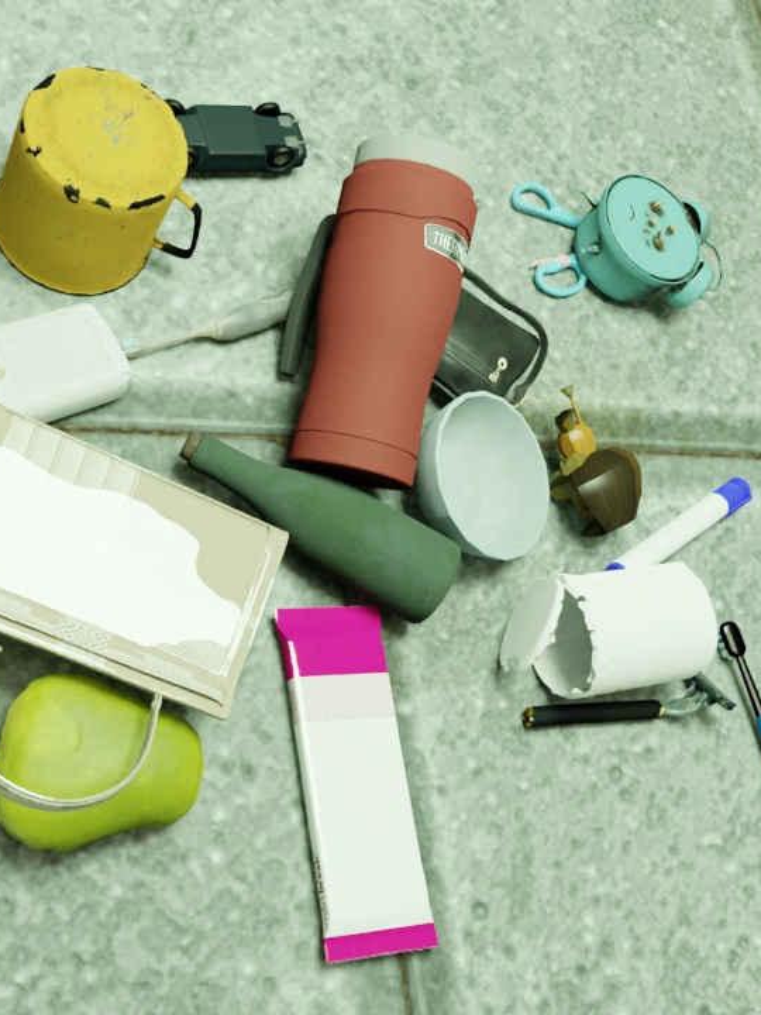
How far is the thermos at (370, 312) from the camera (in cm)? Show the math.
Edges: (426, 140), (343, 477)
Physical span across the line of sight ≈ 21.1 cm
Span in the image = √((426 − 343)² + (477 − 140)²) = 347 px
Focal length ≈ 1290 px
Distance from the camera = focal length × physical span / span in the image = 1290 × 21.1 / 347 = 78.4 cm
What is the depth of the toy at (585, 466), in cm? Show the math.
Edges: (554, 420), (636, 517)
Physical span across the line of sight ≈ 8.3 cm
Span in the image = √((636 − 554)² + (517 − 420)²) = 127 px
Distance from the camera = focal length × physical span / span in the image = 1290 × 8.3 / 127 = 84.3 cm
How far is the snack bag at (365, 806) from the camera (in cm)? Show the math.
Edges: (329, 606), (381, 955)
Physical span across the line of sight ≈ 19.9 cm
Span in the image = √((381 − 329)² + (955 − 606)²) = 353 px
Distance from the camera = focal length × physical span / span in the image = 1290 × 19.9 / 353 = 72.7 cm
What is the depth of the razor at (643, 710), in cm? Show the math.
Edges: (522, 725), (723, 691)
Physical span across the line of sight ≈ 12.8 cm
Span in the image = √((723 − 522)² + (725 − 691)²) = 204 px
Distance from the camera = focal length × physical span / span in the image = 1290 × 12.8 / 204 = 80.9 cm
